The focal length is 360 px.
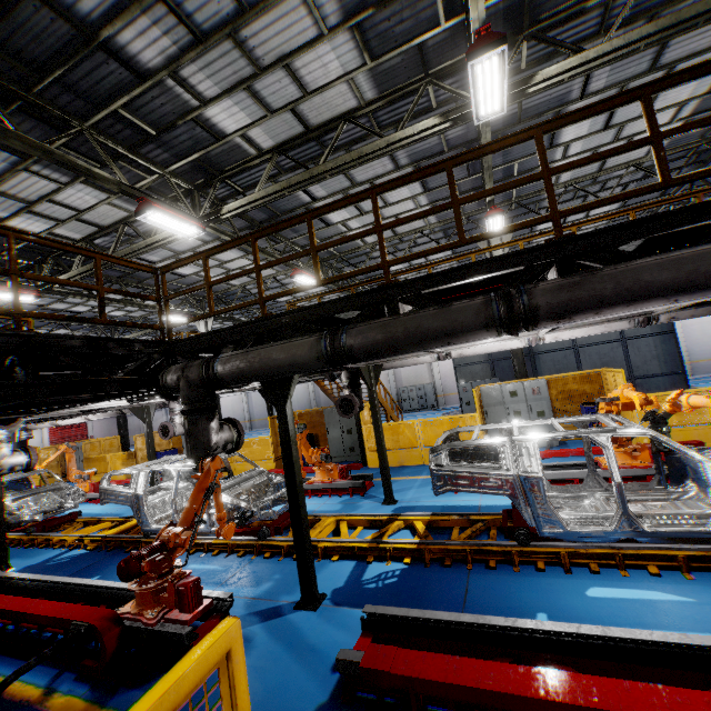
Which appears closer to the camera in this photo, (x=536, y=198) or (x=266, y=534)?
(x=266, y=534)

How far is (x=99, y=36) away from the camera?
18.7ft

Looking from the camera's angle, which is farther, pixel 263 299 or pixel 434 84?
pixel 434 84

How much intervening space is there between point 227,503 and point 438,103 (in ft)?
32.9

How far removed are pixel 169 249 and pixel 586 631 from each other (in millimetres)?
15230

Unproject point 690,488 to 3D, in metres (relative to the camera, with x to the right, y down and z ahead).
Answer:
(5.30, 2.10, 5.62)

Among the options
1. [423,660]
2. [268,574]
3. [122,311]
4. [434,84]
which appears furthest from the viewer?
[122,311]

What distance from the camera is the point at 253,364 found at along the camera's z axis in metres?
4.77

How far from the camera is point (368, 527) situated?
7.44 meters

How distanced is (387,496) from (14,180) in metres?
11.9

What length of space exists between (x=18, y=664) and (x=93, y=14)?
938cm

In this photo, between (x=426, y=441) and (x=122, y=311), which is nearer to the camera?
(x=426, y=441)

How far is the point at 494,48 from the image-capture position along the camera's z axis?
540 cm

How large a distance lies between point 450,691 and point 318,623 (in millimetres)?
2398

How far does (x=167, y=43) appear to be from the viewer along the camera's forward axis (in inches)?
238

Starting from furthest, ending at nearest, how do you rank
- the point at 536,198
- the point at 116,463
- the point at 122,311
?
the point at 122,311, the point at 116,463, the point at 536,198

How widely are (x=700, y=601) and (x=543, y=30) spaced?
9.31 metres

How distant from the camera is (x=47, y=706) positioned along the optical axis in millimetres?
3932

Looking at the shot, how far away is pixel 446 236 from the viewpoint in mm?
16438

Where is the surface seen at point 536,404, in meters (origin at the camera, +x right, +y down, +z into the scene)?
(5.99, 1.64, 11.79)

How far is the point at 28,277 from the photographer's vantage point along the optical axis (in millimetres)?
4465

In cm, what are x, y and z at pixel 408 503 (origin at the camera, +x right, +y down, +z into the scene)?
(125, 352, 845)

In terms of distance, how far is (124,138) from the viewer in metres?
7.93
